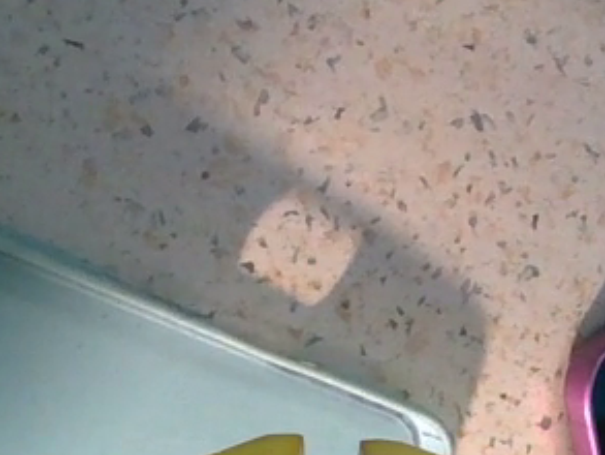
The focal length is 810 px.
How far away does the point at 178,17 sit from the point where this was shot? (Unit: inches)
5.3 inches.
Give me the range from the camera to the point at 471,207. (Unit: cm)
17.4 centimetres.
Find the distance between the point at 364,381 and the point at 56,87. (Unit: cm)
8.1 centimetres.
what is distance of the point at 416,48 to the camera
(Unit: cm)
16.3 centimetres.
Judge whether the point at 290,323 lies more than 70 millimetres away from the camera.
Yes.
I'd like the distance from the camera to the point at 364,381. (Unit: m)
0.160 metres.
